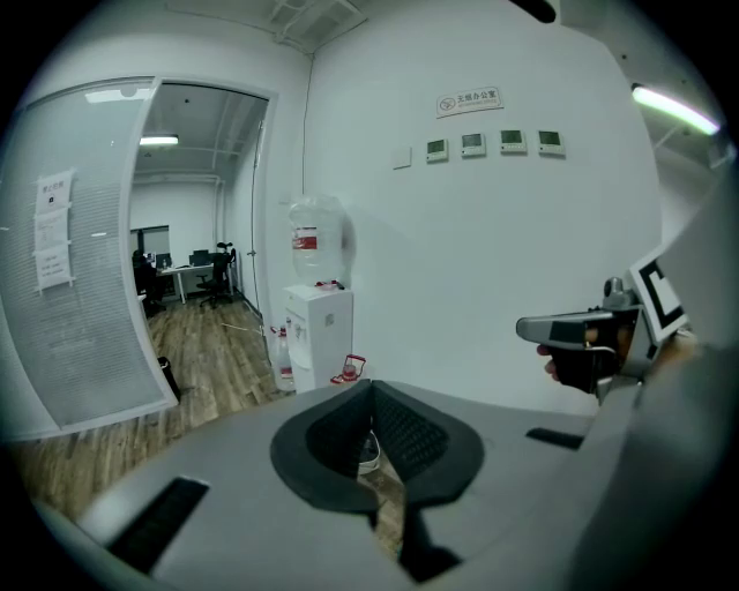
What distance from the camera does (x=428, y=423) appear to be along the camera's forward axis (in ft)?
0.208

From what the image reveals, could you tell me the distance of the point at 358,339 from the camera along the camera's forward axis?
0.994 metres

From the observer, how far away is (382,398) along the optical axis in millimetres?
94

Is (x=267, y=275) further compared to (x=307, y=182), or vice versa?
(x=267, y=275)

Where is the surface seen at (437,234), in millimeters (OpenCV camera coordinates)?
(255, -225, 607)

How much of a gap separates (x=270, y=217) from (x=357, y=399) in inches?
57.21

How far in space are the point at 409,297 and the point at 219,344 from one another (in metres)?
2.249

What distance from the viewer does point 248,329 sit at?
2.117 m

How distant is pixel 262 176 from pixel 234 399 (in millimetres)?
1719

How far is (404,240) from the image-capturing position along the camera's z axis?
27.50 inches

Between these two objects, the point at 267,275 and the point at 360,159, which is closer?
the point at 360,159

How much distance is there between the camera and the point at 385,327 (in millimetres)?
848

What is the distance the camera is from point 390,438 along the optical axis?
0.083 meters

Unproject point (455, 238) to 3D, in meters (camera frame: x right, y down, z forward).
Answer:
(0.308, -0.201, 0.565)

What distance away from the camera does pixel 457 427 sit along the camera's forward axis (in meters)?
0.057

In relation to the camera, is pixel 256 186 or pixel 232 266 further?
pixel 232 266

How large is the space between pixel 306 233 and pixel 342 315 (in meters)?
0.455

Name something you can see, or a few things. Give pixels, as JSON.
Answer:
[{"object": "white water dispenser", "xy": [319, 336]}]
